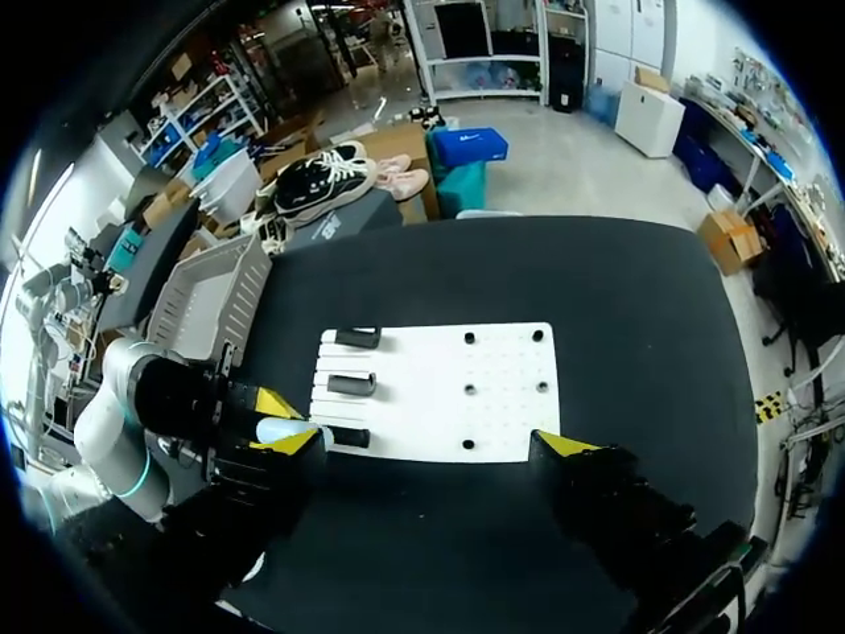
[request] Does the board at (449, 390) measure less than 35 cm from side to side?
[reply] yes
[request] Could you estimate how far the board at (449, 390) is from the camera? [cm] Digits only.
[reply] 30.4
